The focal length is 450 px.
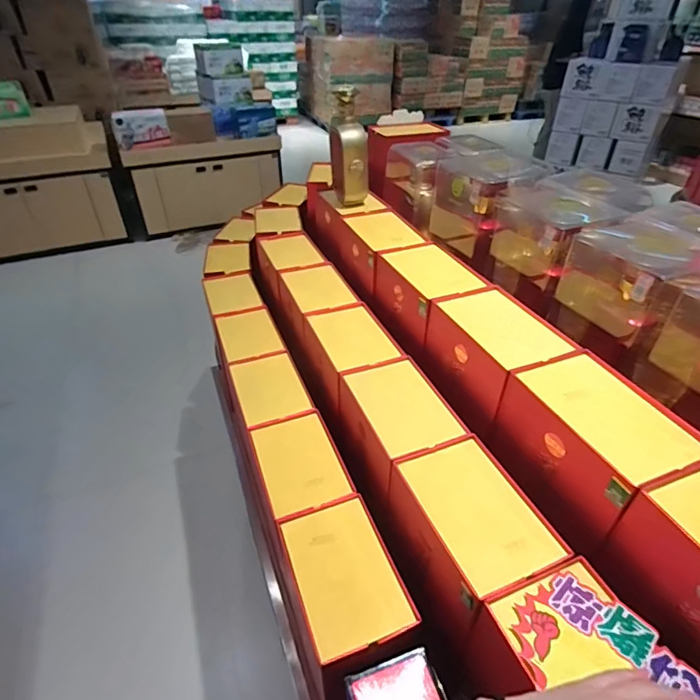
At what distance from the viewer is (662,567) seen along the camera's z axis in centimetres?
41.1

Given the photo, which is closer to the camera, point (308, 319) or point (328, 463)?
point (328, 463)

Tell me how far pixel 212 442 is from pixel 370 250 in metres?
1.383

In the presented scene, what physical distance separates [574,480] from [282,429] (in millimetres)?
440

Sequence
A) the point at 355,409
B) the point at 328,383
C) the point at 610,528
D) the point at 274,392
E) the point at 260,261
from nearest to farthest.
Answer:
the point at 610,528 < the point at 355,409 < the point at 328,383 < the point at 274,392 < the point at 260,261

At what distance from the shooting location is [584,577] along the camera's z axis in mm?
448

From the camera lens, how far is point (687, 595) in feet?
1.295

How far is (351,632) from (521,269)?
29.44 inches

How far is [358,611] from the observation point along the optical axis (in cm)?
52.2

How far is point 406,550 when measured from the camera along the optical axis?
0.553 m

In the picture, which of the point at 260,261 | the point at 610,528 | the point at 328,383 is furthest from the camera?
the point at 260,261

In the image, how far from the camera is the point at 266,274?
109.8 cm

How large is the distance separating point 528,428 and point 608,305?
0.746ft

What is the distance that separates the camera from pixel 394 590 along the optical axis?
0.534 meters

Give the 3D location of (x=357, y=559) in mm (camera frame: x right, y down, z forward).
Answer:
(10, 267, 571)

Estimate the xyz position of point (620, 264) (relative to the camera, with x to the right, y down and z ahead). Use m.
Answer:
(0.365, -0.116, 0.605)

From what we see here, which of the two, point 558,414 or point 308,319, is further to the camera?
point 308,319

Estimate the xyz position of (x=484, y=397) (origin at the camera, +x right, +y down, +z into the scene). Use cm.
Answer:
(18.1, 6.4, 60.2)

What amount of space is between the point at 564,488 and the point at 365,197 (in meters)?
0.740

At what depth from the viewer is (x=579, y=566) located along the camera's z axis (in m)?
0.459

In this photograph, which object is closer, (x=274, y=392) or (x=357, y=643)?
(x=357, y=643)

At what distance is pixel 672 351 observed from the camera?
0.631m

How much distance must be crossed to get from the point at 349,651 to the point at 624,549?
12.02 inches
